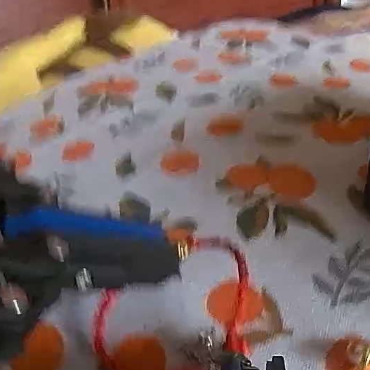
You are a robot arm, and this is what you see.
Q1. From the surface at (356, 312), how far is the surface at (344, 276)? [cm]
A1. 1.8 centimeters

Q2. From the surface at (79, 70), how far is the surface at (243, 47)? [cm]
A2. 27.2 centimeters

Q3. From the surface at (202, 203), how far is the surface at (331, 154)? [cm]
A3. 7.6 centimeters

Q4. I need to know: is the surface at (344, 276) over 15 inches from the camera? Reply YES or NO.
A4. NO

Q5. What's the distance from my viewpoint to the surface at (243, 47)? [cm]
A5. 35.3 centimeters

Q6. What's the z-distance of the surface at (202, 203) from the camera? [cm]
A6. 20.3 centimeters

